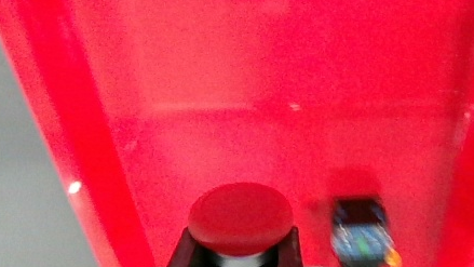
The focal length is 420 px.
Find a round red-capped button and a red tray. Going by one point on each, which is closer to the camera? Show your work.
Round red-capped button: at (240, 218), depth ≈ 15.3 cm
Red tray: at (28, 62), depth ≈ 21.7 cm
Depths: 15.3 < 21.7
Closer to the camera: round red-capped button
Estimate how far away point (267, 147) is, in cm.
26.5
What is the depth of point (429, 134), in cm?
25.3
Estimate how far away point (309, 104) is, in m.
0.248
